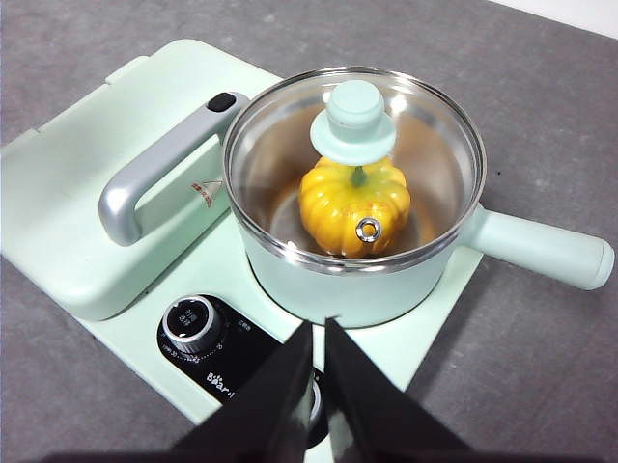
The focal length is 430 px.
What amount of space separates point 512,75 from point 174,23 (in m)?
0.453

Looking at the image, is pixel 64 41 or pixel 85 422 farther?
pixel 64 41

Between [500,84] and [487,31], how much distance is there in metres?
0.110

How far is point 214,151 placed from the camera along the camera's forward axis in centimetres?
32.9

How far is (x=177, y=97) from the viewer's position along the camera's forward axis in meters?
0.386

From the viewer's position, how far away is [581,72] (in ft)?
1.741

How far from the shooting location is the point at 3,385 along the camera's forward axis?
13.17 inches

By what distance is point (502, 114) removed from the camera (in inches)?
19.43

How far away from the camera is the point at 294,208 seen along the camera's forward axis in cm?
33.6

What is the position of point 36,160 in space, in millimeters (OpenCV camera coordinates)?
(-222, -55, 347)

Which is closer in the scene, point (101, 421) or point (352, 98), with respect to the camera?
point (352, 98)

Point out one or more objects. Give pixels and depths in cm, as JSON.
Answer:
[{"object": "pumpkin", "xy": [353, 206], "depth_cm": 29.2}]

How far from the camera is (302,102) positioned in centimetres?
30.7

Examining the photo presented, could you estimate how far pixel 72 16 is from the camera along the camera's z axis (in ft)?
2.046

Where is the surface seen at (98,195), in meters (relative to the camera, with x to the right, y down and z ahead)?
(-0.160, -0.026, 0.322)

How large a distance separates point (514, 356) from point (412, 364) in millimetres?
108

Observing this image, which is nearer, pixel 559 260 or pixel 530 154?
pixel 559 260

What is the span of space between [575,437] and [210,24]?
2.036ft
